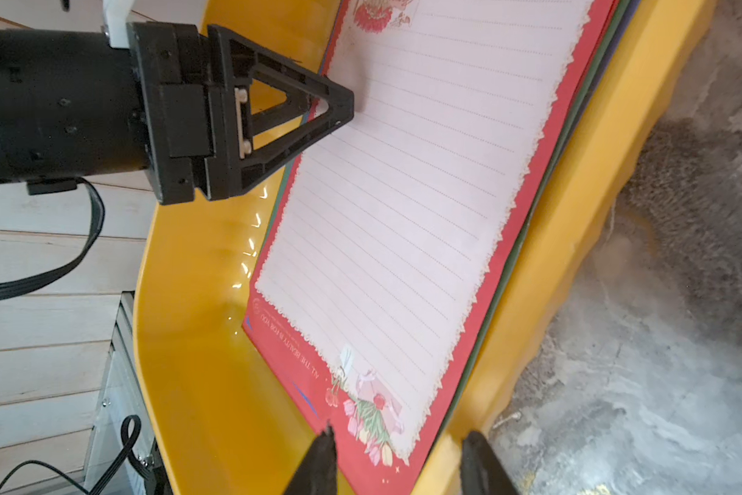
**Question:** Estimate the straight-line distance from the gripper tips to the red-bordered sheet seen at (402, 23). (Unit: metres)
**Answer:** 0.193 m.

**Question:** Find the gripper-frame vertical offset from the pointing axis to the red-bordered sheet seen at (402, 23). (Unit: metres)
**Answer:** Up 0.080 m.

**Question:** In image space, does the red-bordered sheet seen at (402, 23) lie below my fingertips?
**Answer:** No.

